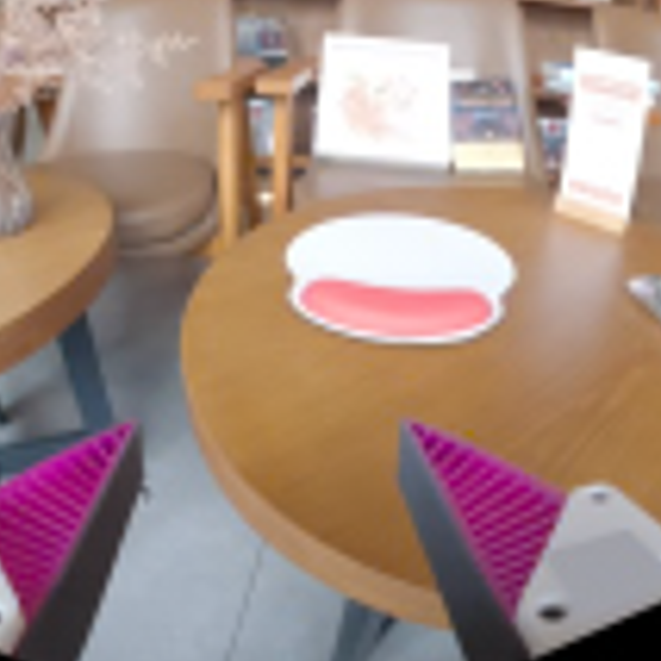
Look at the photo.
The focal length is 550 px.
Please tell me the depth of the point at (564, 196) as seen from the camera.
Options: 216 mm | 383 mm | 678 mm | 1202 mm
678 mm
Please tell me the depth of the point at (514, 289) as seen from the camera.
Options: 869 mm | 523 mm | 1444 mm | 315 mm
523 mm
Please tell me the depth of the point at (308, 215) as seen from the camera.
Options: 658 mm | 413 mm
658 mm
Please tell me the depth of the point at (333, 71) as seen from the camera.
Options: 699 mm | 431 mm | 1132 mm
1132 mm
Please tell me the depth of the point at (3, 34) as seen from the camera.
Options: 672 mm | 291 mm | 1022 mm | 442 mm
442 mm
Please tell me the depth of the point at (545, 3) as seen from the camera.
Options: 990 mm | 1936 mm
1936 mm
